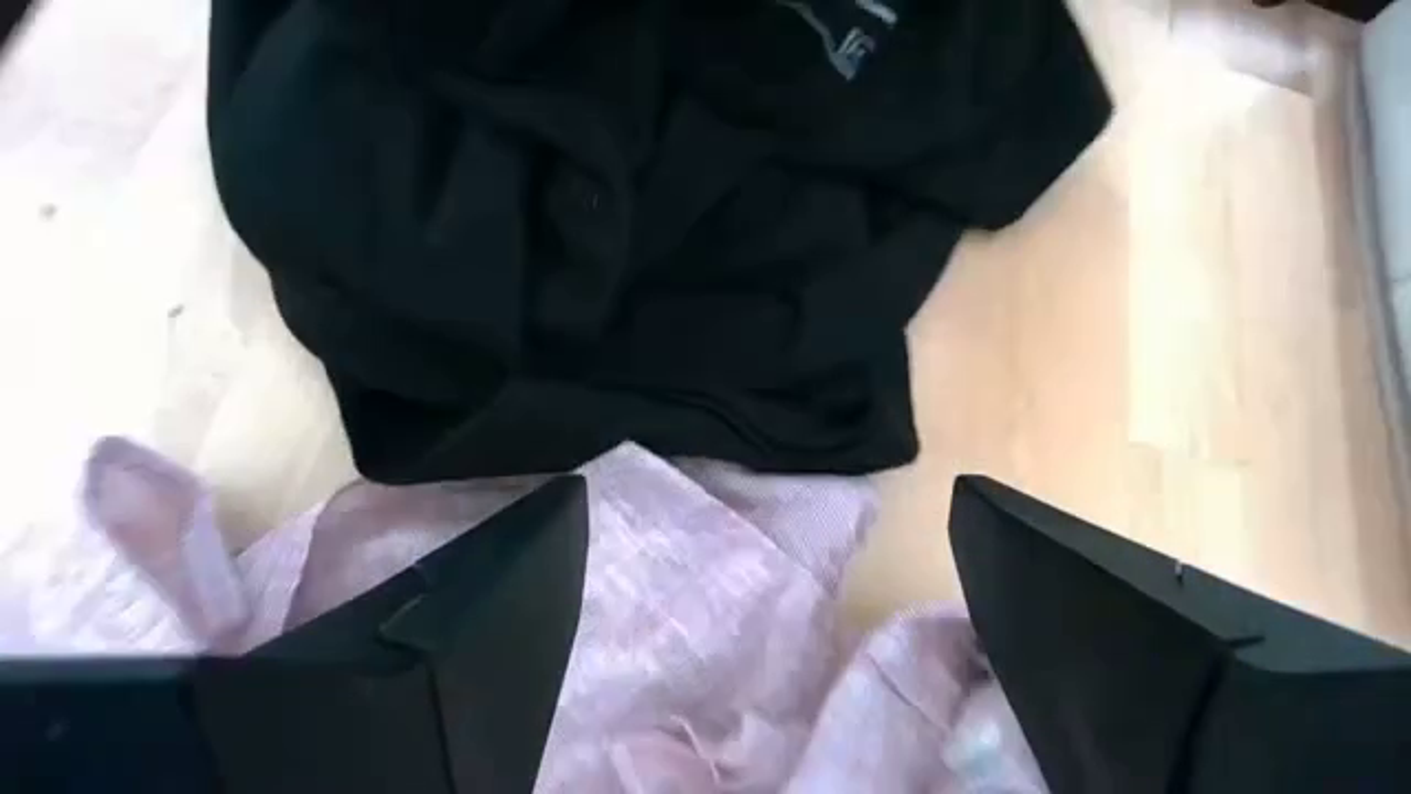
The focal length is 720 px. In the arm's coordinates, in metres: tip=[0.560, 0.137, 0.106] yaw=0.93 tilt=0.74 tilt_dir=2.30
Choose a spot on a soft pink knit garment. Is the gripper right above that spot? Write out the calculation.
Soft pink knit garment: pixel (686, 660)
Where the gripper would land: (698, 573)
Gap right in the picture ≈ -0.003 m
Gap up in the picture ≈ -0.020 m
Picture right, in the arm's axes = (cos(yaw), sin(yaw)) = (cos(0.93), sin(0.93)) = (0.598, 0.802)
Picture up, in the arm's axes = (-sin(yaw), cos(yaw)) = (-0.802, 0.598)
Move = gap right × picture right + gap up × picture up = -0.003 × (0.598, 0.802) + (-0.020) × (-0.802, 0.598) = (0.014, -0.014) m
Goal = tip + move = (0.560, 0.137) + (0.014, -0.014) = (0.574, 0.123) m
Distance to move = √(0.014² + (-0.014)²) = 0.01980 m
Lined up (within 0.02 m)? 0.01980 < 0.02, so yes
